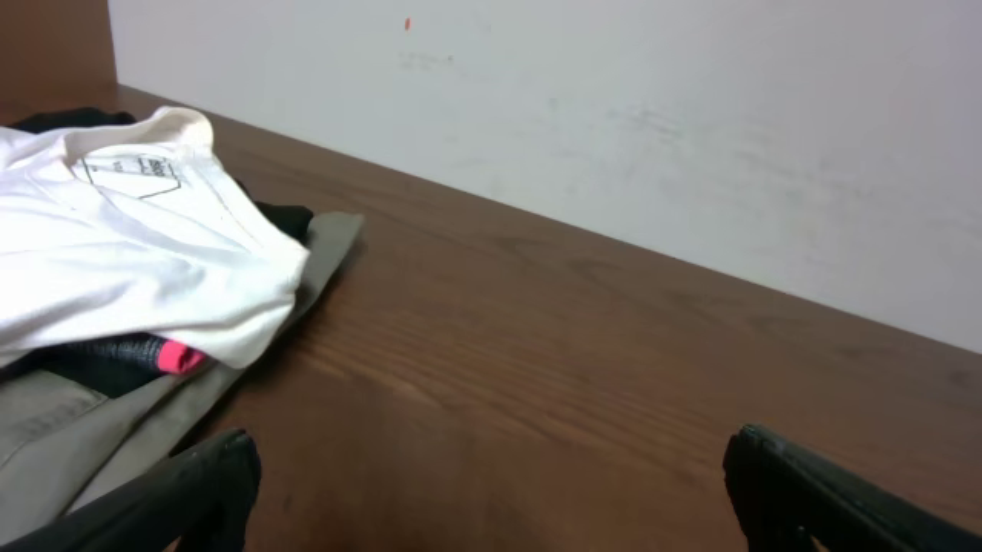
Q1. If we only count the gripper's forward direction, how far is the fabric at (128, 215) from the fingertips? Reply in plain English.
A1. For the fingertips to be even with the fabric at (128, 215), the arm must advance 0.167 m.

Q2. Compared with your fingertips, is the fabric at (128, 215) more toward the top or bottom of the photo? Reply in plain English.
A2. The fabric at (128, 215) is nearer the top of the photo than the fingertips.

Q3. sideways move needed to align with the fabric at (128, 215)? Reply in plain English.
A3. Centering the tool tip on the fabric at (128, 215) calls for a sideways translation of 0.186 m left.

